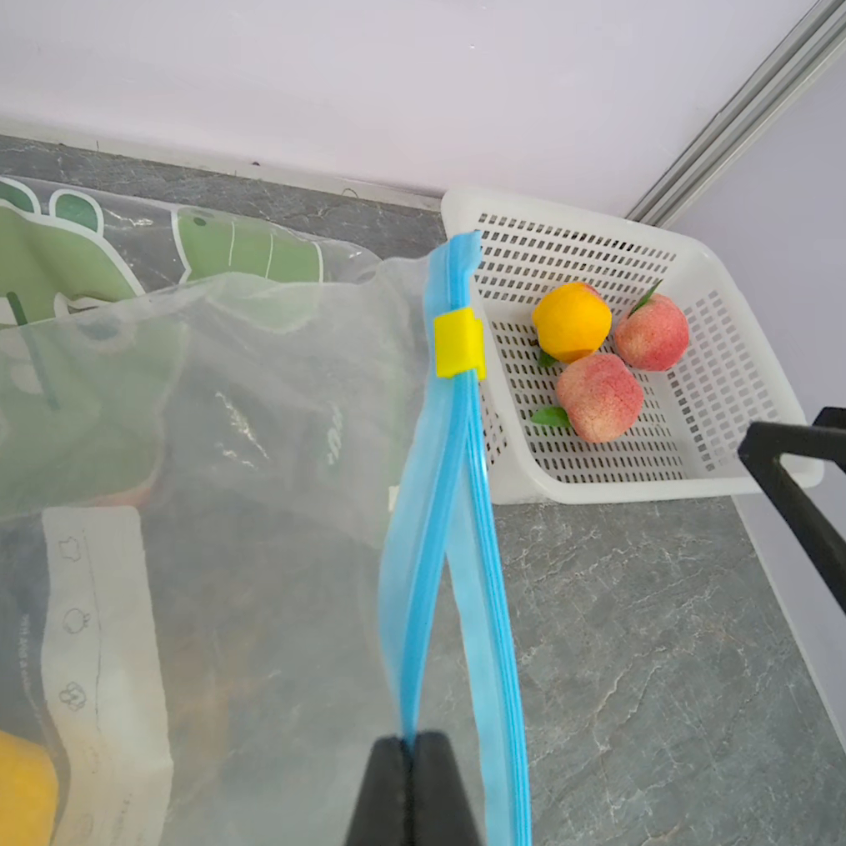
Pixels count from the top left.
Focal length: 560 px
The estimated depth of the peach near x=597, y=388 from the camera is 0.488 m.
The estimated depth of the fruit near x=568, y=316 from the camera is 0.523 m.
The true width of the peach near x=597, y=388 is 0.065 m.
